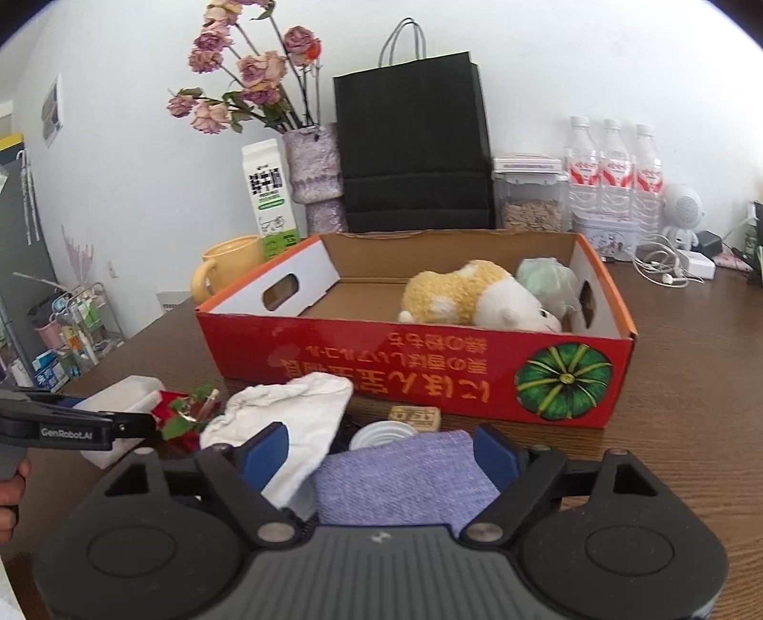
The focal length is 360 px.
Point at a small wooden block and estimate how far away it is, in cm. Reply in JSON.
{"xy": [415, 415], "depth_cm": 22.4}
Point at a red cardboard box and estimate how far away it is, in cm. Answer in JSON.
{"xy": [429, 367], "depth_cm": 21.7}
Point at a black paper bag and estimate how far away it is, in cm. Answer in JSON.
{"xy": [415, 148], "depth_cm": 51.0}
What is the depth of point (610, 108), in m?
0.419
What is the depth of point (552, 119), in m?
0.479
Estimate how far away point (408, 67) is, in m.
0.445
